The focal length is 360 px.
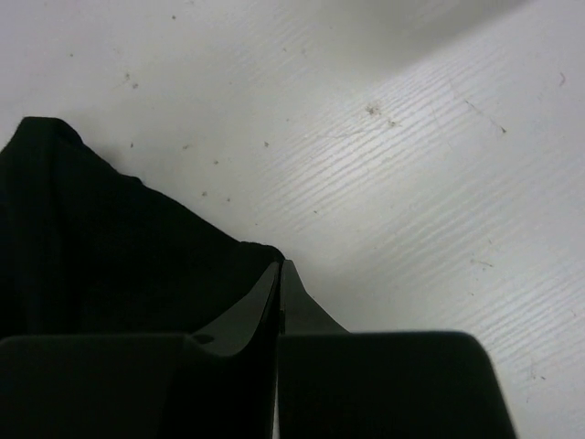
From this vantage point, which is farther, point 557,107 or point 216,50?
point 216,50

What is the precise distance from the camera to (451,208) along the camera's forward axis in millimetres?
188

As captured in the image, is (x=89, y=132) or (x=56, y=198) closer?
(x=56, y=198)

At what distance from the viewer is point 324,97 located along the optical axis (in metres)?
0.20

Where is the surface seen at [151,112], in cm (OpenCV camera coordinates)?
(-8.5, -6.5, 21.3)

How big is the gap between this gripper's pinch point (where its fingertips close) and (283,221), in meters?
0.06

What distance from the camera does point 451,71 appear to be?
0.618ft

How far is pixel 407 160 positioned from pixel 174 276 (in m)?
0.14

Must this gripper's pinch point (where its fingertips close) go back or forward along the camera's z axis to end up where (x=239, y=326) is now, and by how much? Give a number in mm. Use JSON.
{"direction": "back", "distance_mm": 65}

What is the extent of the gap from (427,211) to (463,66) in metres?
0.08

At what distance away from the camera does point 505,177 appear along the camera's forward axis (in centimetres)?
18.4

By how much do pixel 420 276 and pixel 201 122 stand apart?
0.15 meters

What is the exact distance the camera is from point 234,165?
0.674ft

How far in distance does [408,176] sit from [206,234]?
11.5 cm

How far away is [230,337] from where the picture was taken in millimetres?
76

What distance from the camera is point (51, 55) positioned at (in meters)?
0.22

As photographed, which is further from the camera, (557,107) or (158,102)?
(158,102)

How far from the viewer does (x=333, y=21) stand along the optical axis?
19.8cm

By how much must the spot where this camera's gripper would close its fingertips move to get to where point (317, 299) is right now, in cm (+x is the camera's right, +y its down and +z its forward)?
(1.8, 2.3, 4.9)

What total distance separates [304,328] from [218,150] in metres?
0.15

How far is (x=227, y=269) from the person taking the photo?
200 millimetres

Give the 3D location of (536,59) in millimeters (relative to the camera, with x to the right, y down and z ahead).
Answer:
(124, -84, 182)

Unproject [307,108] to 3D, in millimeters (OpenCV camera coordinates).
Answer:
(7, -63, 199)

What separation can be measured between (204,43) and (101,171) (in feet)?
0.31

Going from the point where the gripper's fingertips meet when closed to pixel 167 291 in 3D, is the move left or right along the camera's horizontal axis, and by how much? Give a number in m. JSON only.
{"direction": "left", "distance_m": 0.066}
